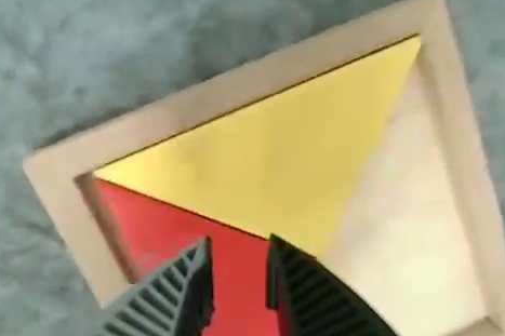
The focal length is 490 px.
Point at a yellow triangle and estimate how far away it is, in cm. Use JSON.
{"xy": [276, 165], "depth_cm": 13.4}
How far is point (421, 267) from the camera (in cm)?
15.0
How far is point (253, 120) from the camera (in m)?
0.130
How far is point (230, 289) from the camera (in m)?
0.143
